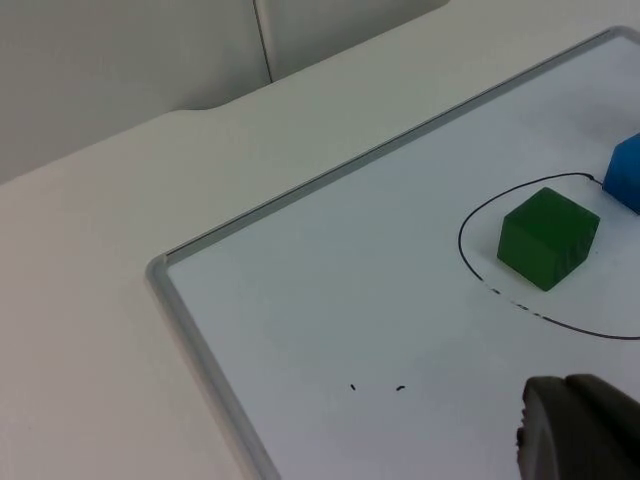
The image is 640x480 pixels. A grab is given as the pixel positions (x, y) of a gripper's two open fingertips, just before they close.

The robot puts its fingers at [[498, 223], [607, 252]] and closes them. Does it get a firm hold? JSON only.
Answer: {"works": true}

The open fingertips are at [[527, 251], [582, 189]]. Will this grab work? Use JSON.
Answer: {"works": false, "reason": "finger_hits_object"}

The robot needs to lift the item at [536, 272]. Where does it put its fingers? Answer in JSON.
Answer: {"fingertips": [[498, 222], [591, 274]]}

